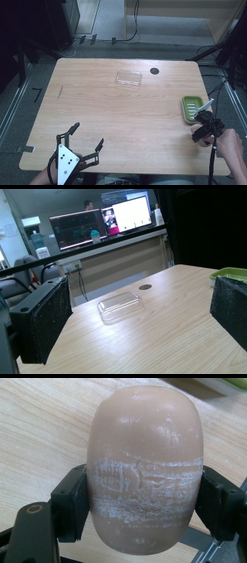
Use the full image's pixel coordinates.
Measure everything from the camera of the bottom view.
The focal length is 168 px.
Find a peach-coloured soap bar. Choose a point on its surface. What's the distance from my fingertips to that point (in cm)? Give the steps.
Where the fingertips would meet: pixel (144, 480), depth: about 11.2 cm
Peach-coloured soap bar: pixel (144, 466), depth: about 6.9 cm
Ahead = object depth - fingertip depth = 6.9 - 11.2 = -4.3 cm
Right of the fingertips: about -0.4 cm
Down from the fingertips: about -0.8 cm
Straight-line distance = sqrt(ahead^2 + right^2 + down^2) = sqrt((-4.3)^2 + (-0.4)^2 + (-0.8)^2) = 4.4 cm
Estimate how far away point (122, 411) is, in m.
0.07
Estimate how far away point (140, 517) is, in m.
0.08
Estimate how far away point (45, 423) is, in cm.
13.8
